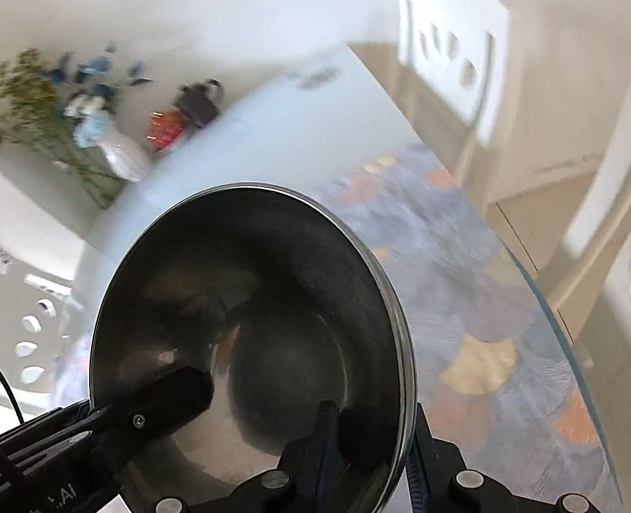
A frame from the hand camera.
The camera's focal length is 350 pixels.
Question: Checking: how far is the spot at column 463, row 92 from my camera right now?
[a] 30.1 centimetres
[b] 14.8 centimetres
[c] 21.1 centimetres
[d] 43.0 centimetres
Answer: [d] 43.0 centimetres

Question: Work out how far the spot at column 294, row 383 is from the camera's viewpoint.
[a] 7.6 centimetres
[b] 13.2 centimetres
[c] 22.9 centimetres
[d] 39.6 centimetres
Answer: [b] 13.2 centimetres

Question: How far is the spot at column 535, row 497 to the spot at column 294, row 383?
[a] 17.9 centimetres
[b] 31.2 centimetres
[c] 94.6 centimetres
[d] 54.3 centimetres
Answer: [a] 17.9 centimetres

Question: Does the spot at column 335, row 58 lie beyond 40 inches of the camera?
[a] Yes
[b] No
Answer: [b] No

